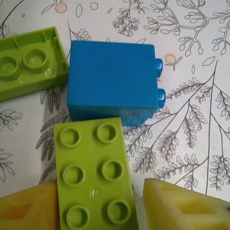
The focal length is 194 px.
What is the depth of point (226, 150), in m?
0.107
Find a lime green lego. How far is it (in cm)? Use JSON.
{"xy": [93, 188], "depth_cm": 8.0}
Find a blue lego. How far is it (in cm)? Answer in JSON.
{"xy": [112, 82], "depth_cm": 8.3}
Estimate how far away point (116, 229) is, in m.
0.077
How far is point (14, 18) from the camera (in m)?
0.126
